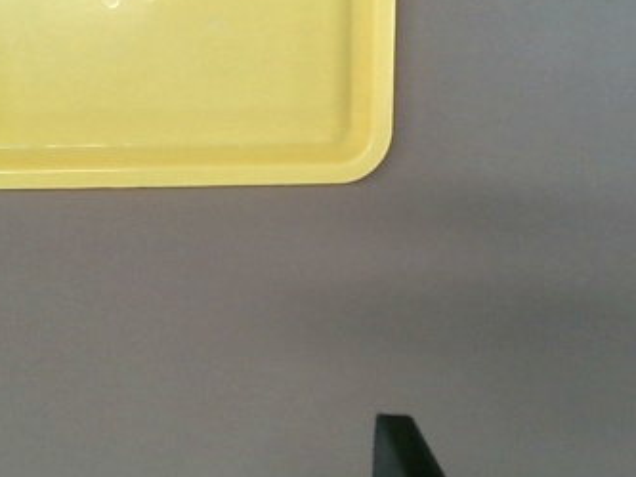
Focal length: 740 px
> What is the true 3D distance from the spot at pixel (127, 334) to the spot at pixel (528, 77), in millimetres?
approximately 355 millimetres
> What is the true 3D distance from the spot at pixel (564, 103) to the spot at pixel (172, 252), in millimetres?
approximately 307 millimetres
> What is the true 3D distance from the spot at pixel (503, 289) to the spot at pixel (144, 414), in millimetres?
approximately 295 millimetres
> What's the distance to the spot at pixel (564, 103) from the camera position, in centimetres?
approximately 55.6 centimetres
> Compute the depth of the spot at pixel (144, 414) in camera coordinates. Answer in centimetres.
approximately 58.8 centimetres
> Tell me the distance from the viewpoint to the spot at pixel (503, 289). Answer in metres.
approximately 0.592 metres
